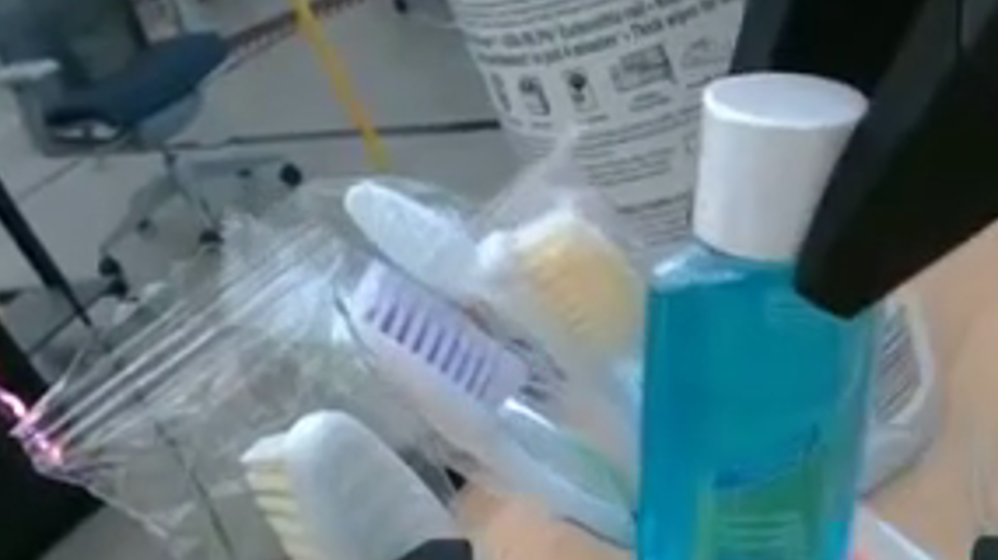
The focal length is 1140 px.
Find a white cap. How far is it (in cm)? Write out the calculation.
Position in the image: (779, 117)
Edge pixels: (770, 261), (788, 73)
Span in the image = sqrt((788 - 770)**2 + (261 - 73)**2) = 189 px
Actual span ~ 2.6 cm
Distance = focal length * actual span / span in the image = 1140 * 2.6 / 189 = 15.7 cm
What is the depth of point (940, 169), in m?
0.140
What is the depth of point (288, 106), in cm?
416.9
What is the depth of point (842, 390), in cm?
15.9
